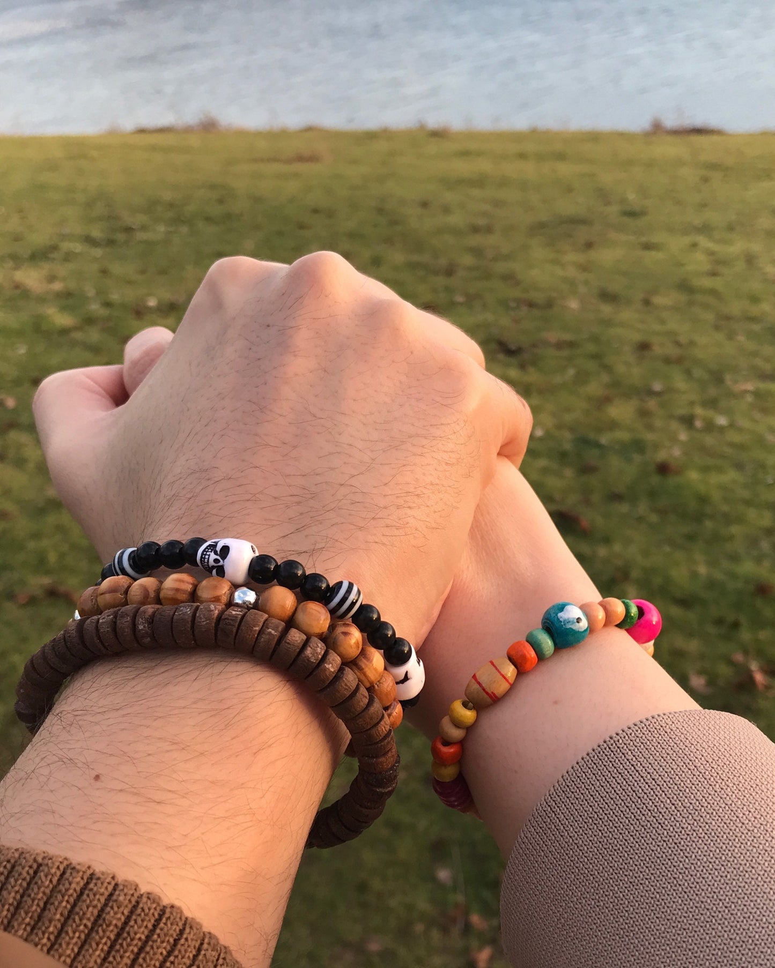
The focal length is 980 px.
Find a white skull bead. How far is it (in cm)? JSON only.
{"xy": [227, 558], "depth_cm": 18.5}
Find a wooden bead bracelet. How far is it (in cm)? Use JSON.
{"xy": [247, 643], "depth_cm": 17.6}
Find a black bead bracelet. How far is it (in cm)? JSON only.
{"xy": [283, 575], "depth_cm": 18.6}
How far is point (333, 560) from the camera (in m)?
0.20
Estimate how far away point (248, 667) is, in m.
0.18
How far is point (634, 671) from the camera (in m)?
0.21
